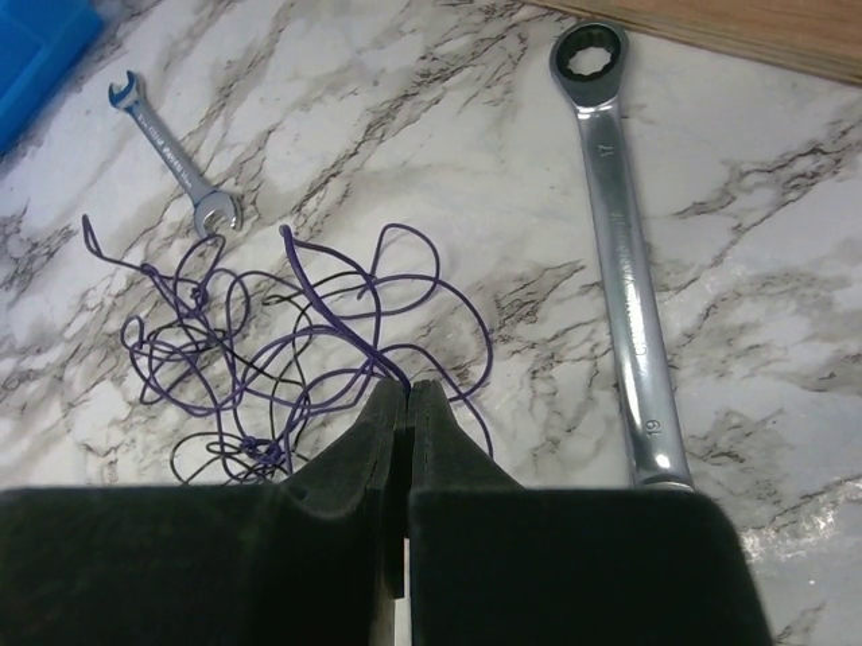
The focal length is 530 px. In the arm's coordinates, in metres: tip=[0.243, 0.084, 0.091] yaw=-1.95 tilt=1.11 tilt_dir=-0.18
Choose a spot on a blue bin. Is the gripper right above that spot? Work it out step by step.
Blue bin: at (46, 34)
Spot straight below the gripper: (490, 407)
Offset right in the picture ≈ -0.261 m
Offset up in the picture ≈ 0.233 m
Picture right, in the arm's axes = (cos(yaw), sin(yaw)) = (cos(-1.95), sin(-1.95)) = (-0.370, -0.929)
Picture up, in the arm's axes = (-sin(yaw), cos(yaw)) = (0.929, -0.370)
Move = offset right · picture right + offset up · picture up = -0.261 · (-0.370, -0.929) + 0.233 · (0.929, -0.370) = (0.313, 0.156) m
Goal = tip + move = (0.243, 0.084) + (0.313, 0.156) = (0.556, 0.240) m
Length of the move = √(0.313² + 0.156²) = 0.350 m
Lined up (within 0.02 m)? 0.350 ≥ 0.02, so no
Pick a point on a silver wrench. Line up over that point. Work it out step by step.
Silver wrench: at (210, 202)
Spot straight below the gripper: (490, 407)
Offset right in the picture ≈ -0.150 m
Offset up in the picture ≈ 0.114 m
Picture right, in the arm's axes = (cos(yaw), sin(yaw)) = (cos(-1.95), sin(-1.95)) = (-0.370, -0.929)
Picture up, in the arm's axes = (-sin(yaw), cos(yaw)) = (0.929, -0.370)
Move = offset right · picture right + offset up · picture up = -0.150 · (-0.370, -0.929) + 0.114 · (0.929, -0.370) = (0.161, 0.097) m
Goal = tip + move = (0.243, 0.084) + (0.161, 0.097) = (0.404, 0.181) m
Length of the move = √(0.161² + 0.097²) = 0.188 m
Lined up already (within 0.02 m)? 0.188 ≥ 0.02, so no
